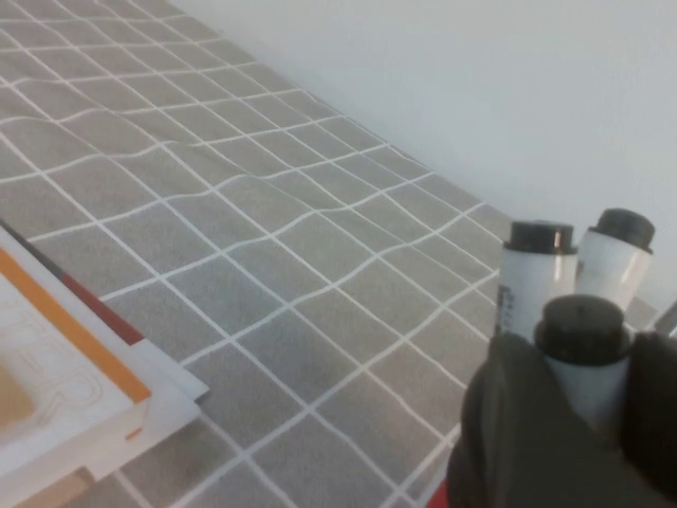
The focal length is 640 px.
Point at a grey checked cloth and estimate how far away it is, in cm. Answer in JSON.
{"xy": [302, 264], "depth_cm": 34.9}
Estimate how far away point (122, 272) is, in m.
0.30
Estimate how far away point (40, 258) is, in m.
0.29
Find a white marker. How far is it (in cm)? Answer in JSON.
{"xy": [540, 261], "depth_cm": 13.5}
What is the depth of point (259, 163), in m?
0.43
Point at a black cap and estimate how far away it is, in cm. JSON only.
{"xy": [621, 224], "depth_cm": 15.6}
